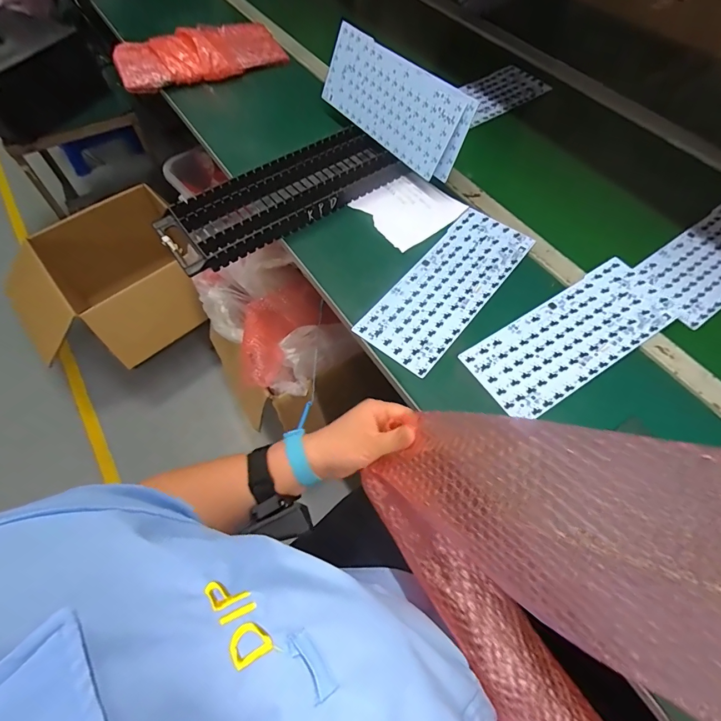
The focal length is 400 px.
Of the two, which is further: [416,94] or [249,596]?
[416,94]

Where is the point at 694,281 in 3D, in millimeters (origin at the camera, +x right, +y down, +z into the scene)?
(501, -119, 602)

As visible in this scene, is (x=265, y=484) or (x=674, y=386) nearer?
(x=265, y=484)

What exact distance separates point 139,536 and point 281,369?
697 mm

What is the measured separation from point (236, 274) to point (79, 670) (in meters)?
0.884

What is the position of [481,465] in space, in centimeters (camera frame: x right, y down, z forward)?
(9.7, 8.4, 32.0)

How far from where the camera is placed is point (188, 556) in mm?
236

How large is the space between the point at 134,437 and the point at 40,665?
134.1 cm

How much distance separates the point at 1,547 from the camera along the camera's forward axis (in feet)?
0.672

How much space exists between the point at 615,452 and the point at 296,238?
1.781 ft

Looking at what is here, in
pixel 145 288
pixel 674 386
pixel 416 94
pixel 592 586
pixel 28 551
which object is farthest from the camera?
pixel 145 288

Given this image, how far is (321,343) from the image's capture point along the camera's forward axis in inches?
36.48

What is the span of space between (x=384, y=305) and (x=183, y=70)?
29.33 inches

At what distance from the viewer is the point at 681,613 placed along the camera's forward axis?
223 millimetres

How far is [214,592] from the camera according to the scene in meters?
0.222

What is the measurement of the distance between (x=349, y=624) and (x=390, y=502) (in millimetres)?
211

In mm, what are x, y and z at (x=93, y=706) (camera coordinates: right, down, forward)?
(-101, 131, 152)

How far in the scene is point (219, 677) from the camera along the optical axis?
19.1 centimetres

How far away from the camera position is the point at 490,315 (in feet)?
1.846

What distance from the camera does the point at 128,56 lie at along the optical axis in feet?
2.793

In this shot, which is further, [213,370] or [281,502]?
[213,370]

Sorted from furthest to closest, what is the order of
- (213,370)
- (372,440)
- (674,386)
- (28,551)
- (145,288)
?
(213,370) > (145,288) > (674,386) > (372,440) > (28,551)

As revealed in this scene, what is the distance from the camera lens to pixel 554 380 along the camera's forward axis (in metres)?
0.513
